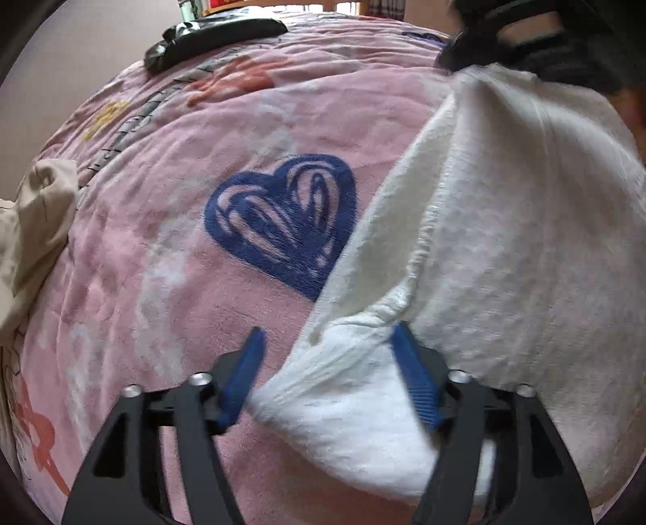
- Camera-to-point (143, 224) range?
- 195 mm.
- Depth to point (154, 198), please.
- 204 mm.
- Tell me which of point (144, 147) and point (518, 312) sits nearer to the lens.
- Point (518, 312).
- depth of point (311, 86)
- 258 mm.
